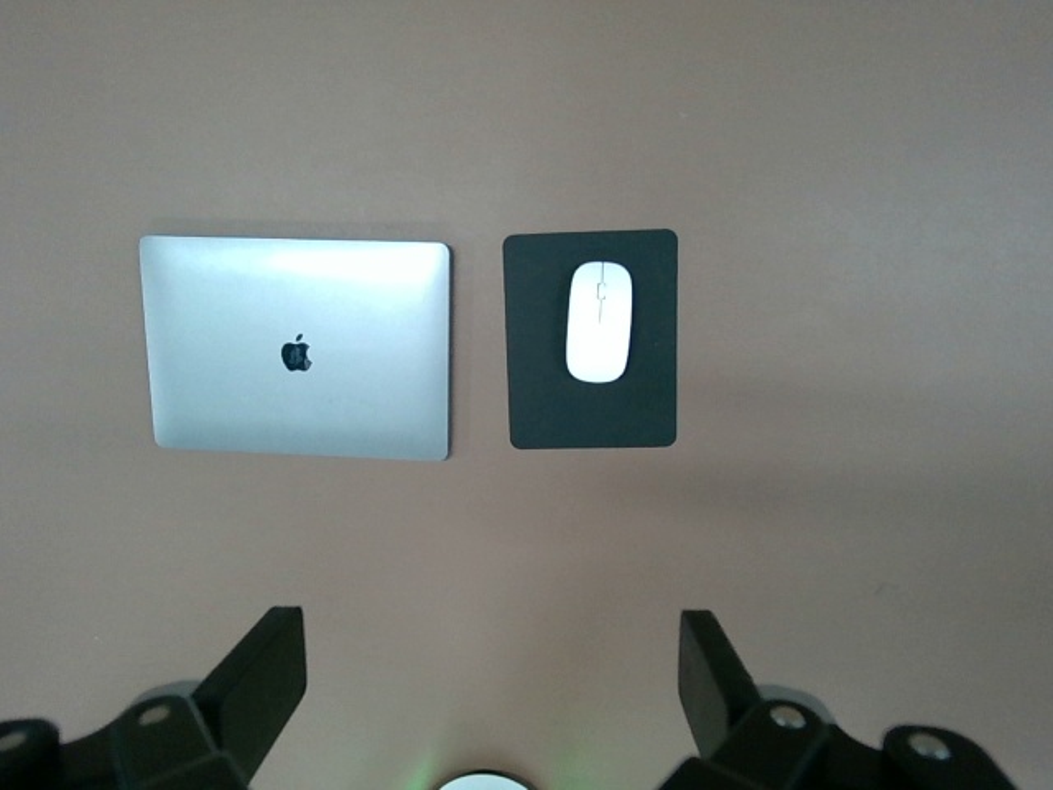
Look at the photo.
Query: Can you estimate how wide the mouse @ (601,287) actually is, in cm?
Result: I'd estimate 5.8 cm.
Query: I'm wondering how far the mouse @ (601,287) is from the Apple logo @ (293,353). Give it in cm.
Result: Best guess: 30.4 cm.
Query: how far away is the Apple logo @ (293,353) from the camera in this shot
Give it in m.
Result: Roughly 0.621 m from the viewpoint.
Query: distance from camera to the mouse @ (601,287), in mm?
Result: That's 594 mm.
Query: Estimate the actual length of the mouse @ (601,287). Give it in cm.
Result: Probably 11.3 cm.
